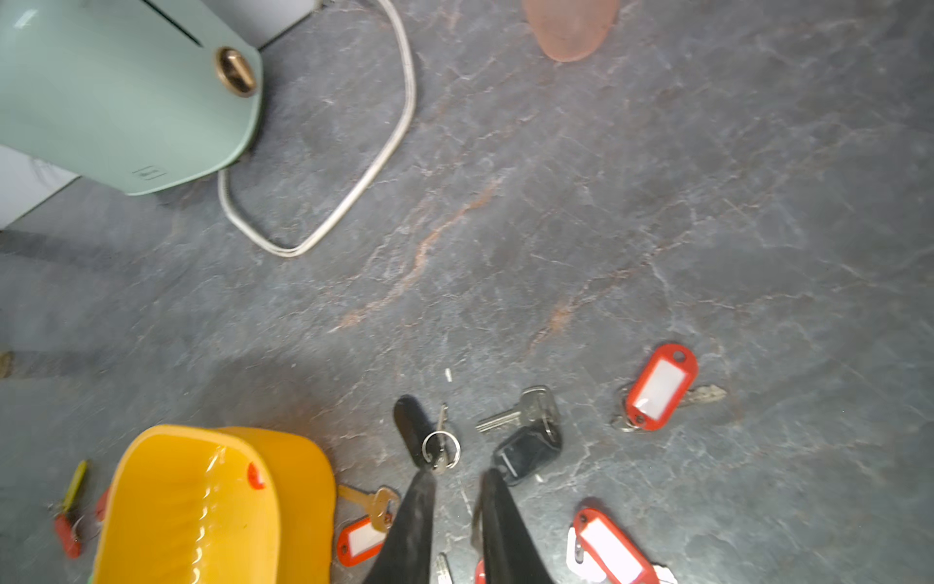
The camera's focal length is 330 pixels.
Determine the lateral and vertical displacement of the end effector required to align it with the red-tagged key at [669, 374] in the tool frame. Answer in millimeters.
Right: 119mm, down: 35mm
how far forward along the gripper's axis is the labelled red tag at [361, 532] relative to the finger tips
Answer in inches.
2.9in
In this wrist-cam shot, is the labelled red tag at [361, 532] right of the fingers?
Nope
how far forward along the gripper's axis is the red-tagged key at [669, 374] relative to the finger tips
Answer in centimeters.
8.4cm
